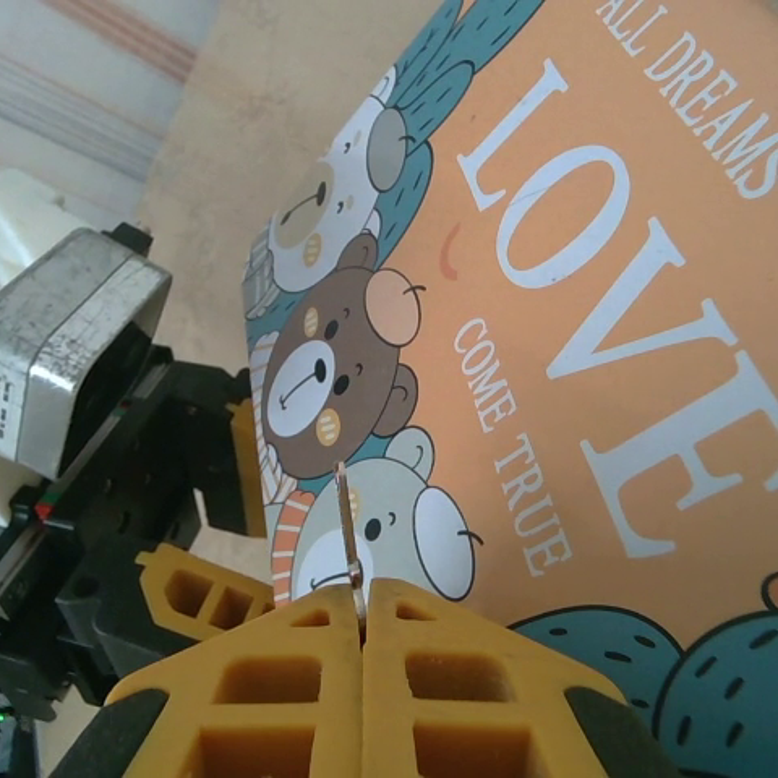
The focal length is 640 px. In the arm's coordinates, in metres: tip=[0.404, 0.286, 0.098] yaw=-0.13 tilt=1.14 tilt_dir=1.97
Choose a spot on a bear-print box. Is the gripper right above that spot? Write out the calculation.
Bear-print box: pixel (566, 290)
Spot straight below the gripper: (432, 621)
Offset right in the image ≈ 0.032 m
Offset up in the image ≈ 0.046 m
Image right, in the arm's axes = (cos(yaw), sin(yaw)) = (cos(-0.13), sin(-0.13)) = (0.992, -0.130)
Image up, in the arm's axes = (-sin(yaw), cos(yaw)) = (0.130, 0.992)
Move = offset right × image right + offset up × image up = 0.032 × (0.992, -0.130) + 0.046 × (0.130, 0.992) = (0.038, 0.041) m
New position = tip + move = (0.404, 0.286) + (0.038, 0.041) = (0.442, 0.327) m
Length of the move = √(0.038² + 0.041²) = 0.056 m
Lined up (within 0.02 m)? 0.056 ≥ 0.02, so no
